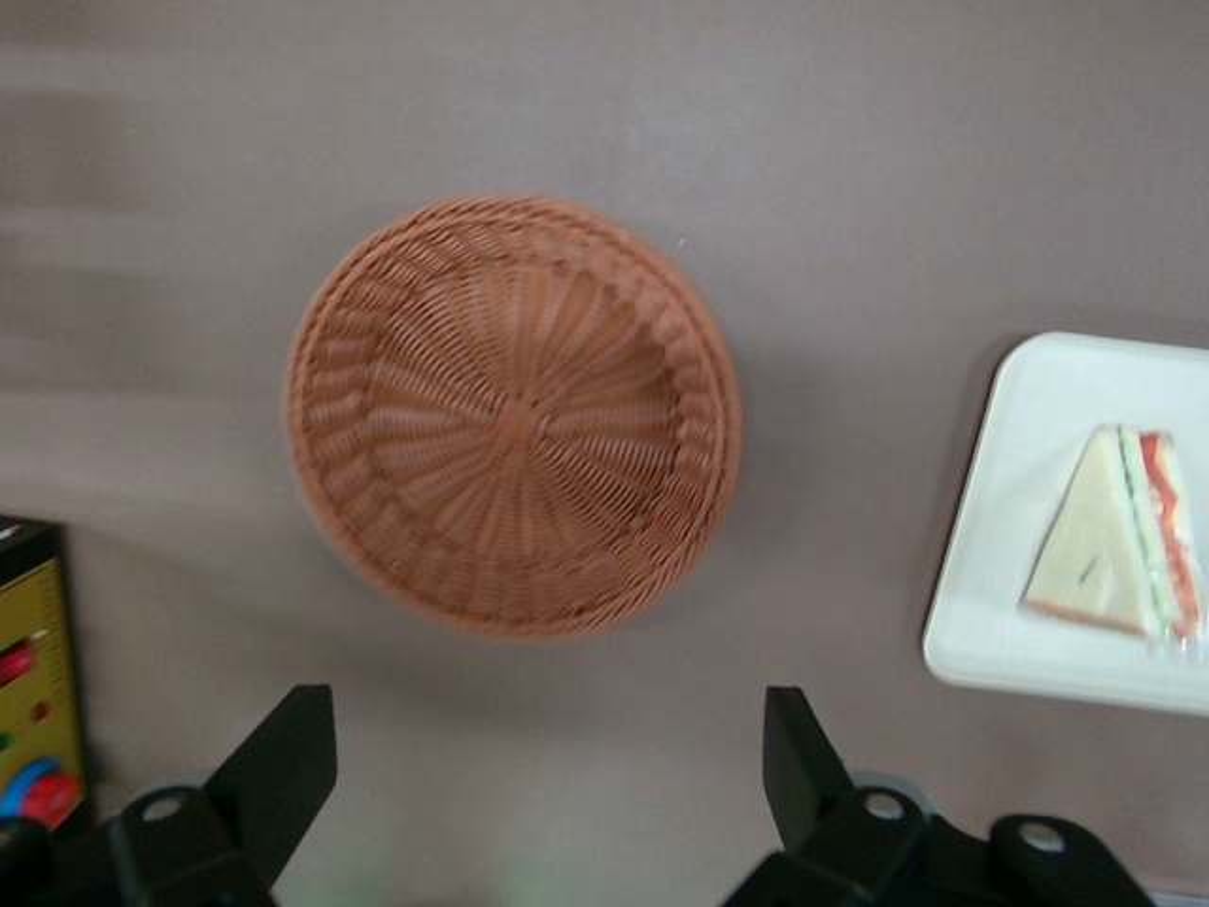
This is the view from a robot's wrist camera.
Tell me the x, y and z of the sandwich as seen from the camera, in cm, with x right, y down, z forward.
(36.9, 7.6, 52.7)
